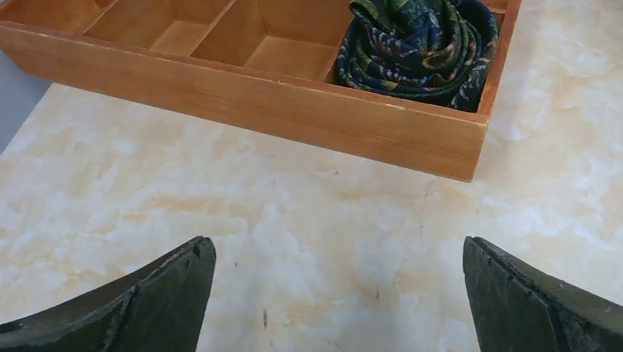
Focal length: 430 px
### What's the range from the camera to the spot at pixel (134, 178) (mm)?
275

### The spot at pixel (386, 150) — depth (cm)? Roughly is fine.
24

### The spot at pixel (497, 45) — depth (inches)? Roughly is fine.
9

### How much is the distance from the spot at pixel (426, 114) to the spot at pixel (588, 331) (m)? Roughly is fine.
0.15

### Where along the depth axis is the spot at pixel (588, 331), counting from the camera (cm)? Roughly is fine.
7

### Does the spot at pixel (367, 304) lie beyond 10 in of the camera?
No

